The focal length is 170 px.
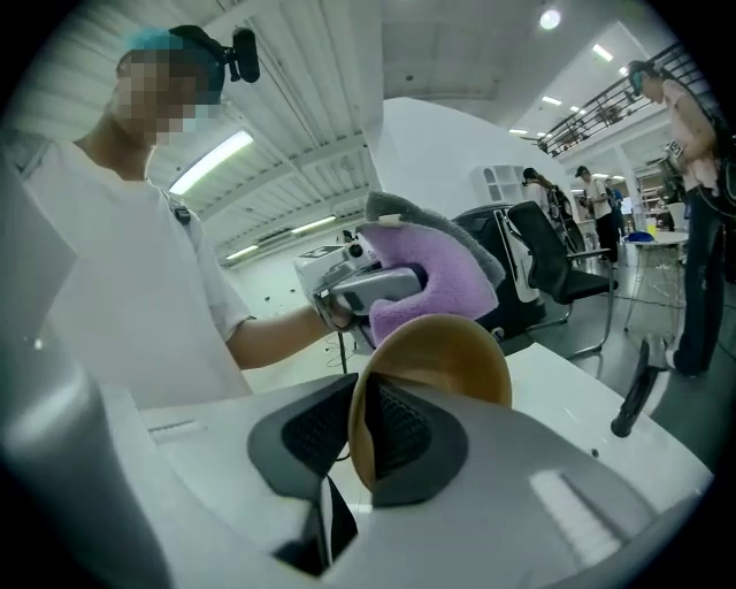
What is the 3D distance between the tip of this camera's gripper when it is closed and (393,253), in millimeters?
88

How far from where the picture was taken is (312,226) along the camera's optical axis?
4375mm

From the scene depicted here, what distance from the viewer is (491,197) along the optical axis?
201.9 centimetres

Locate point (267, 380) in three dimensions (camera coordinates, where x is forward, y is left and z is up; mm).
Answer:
(2312, 1462, -1411)

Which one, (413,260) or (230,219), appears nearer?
(413,260)

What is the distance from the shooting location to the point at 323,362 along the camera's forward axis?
7.910 ft

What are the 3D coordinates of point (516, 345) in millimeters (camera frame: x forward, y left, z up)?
(1063, -1203, -446)

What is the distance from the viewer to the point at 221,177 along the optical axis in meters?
1.807

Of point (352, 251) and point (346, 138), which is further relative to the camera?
point (346, 138)

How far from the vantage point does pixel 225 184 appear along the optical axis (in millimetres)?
1996

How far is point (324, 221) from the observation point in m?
4.284

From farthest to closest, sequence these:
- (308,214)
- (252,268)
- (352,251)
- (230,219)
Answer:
1. (252,268)
2. (308,214)
3. (230,219)
4. (352,251)

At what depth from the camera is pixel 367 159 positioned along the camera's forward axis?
257.0cm

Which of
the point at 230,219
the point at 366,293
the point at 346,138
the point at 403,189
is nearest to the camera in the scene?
the point at 366,293

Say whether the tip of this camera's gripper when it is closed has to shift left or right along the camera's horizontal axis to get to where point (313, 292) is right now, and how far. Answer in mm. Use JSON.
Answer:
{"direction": "left", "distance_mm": 50}

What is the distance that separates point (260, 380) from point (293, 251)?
385.6cm

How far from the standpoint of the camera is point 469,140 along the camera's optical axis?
2029 mm

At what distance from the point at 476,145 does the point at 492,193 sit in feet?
3.006

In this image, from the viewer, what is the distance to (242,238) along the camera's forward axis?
4.079 metres

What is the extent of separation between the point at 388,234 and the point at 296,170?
2.690 metres

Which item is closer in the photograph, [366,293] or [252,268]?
[366,293]

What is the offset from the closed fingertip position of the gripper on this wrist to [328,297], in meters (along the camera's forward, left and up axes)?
(0.084, 0.031, 0.043)

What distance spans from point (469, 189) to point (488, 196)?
28.8 cm

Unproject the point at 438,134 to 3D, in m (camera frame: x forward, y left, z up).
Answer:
(2.071, -1.194, 2.423)

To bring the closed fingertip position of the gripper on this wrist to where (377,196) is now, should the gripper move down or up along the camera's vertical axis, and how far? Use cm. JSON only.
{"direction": "up", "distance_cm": 12.7}

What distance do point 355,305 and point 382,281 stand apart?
42mm

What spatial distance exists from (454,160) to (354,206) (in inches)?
111.43
